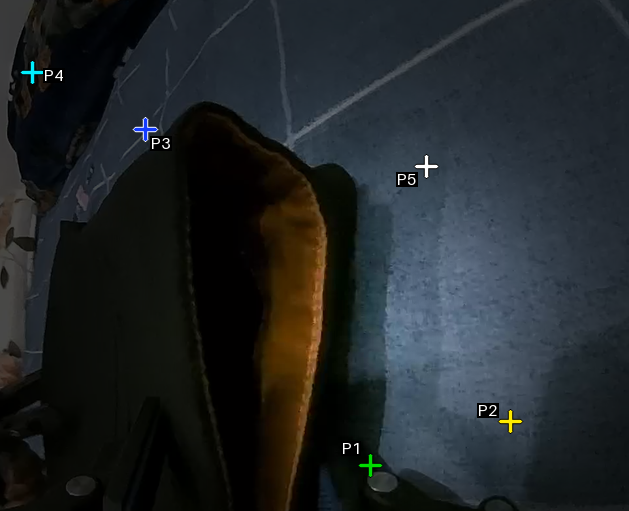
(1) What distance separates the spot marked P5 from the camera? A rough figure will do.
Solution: 11 centimetres
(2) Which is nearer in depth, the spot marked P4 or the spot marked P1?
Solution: the spot marked P1
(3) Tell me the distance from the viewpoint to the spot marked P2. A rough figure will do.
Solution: 8 centimetres
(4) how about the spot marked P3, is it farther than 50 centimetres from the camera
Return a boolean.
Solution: false
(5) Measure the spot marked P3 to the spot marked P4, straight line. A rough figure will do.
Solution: 34 centimetres
